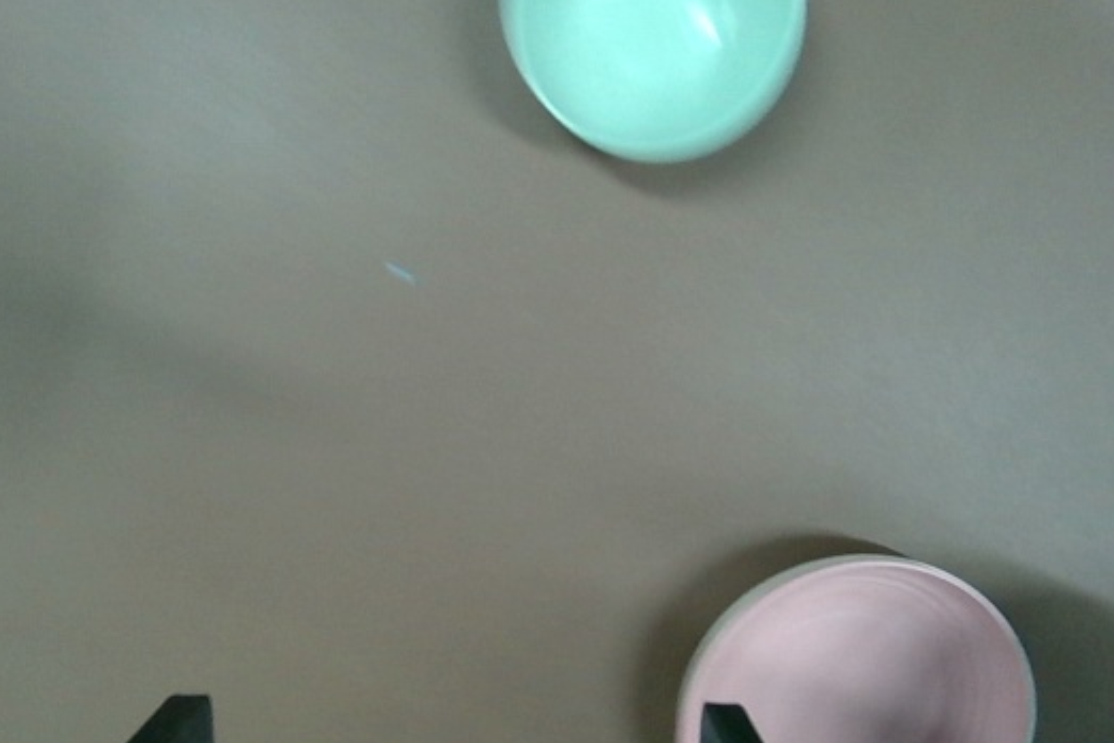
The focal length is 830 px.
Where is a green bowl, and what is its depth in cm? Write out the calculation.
Pixel: (652, 32)
Edge pixels: (503, 39), (804, 39)
Size in pixels = 804 − 503 = 301 px
True size ≈ 13.6 cm
Distance from the camera = focal length × true size / size in pixels = 830 × 13.6 / 301 = 37.5 cm
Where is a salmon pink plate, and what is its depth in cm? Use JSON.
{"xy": [857, 703], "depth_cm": 45.7}
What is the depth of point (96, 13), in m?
0.430
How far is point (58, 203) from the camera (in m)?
0.447
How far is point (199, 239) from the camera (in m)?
0.448
